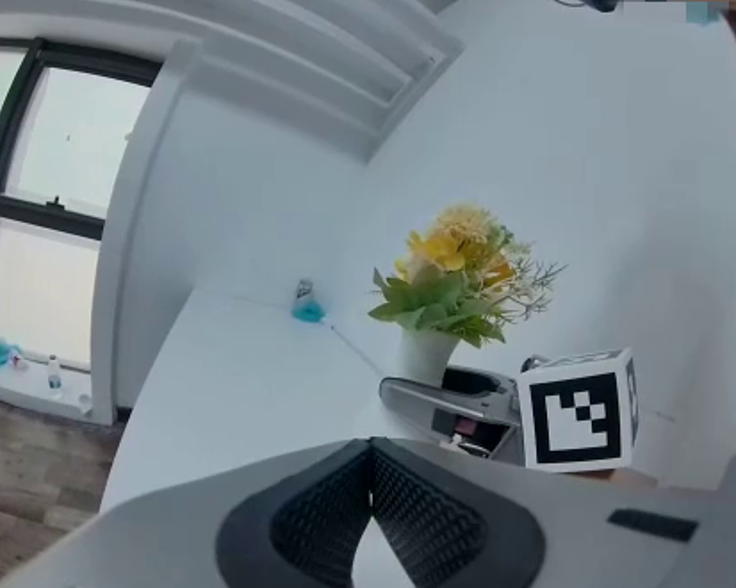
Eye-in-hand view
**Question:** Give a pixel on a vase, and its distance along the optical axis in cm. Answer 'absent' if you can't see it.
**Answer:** [428, 357], 22 cm

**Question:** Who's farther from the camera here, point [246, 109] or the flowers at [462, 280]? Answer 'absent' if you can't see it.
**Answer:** point [246, 109]

